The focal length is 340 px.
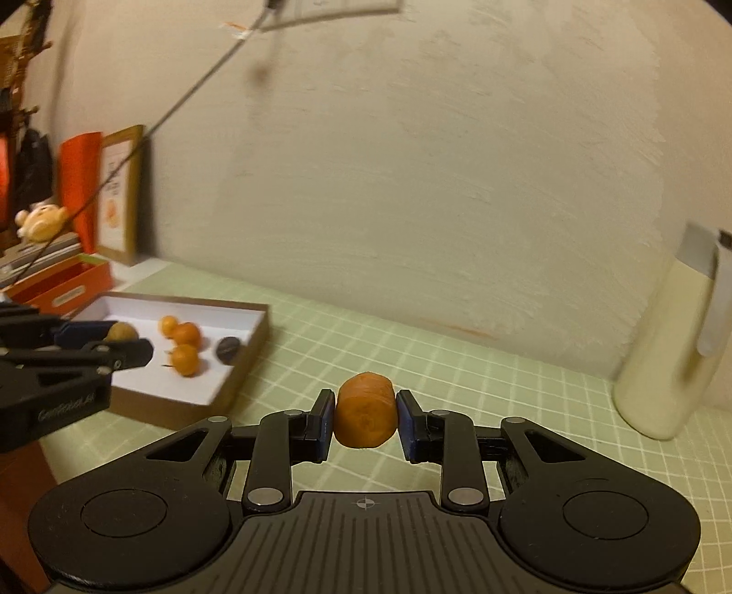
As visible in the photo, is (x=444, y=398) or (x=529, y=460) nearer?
(x=529, y=460)

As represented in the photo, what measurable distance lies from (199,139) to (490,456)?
0.736 meters

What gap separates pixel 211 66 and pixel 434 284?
23.96 inches

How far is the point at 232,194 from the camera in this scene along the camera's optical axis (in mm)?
597

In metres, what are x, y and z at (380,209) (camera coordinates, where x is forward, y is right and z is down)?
(0.501, 0.021, -0.160)

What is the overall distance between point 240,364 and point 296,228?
0.294m

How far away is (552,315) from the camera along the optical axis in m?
0.453

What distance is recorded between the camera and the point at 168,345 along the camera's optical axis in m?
0.425

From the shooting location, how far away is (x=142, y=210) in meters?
0.731

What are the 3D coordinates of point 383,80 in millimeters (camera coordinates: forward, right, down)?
(412, 24, -341)

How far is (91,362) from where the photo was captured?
12.9 centimetres

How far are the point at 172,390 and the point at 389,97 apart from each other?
0.485 meters

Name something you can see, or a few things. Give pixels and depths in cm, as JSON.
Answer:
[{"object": "box", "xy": [250, 350], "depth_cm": 39.3}, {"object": "green mat", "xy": [458, 366], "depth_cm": 44.6}, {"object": "orange fruit chunk", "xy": [365, 417], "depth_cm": 12.5}]

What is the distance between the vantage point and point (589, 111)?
0.318 metres

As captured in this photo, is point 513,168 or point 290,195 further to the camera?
point 290,195

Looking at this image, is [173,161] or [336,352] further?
[173,161]

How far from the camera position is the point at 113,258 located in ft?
2.370

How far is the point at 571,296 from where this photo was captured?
1.416 feet
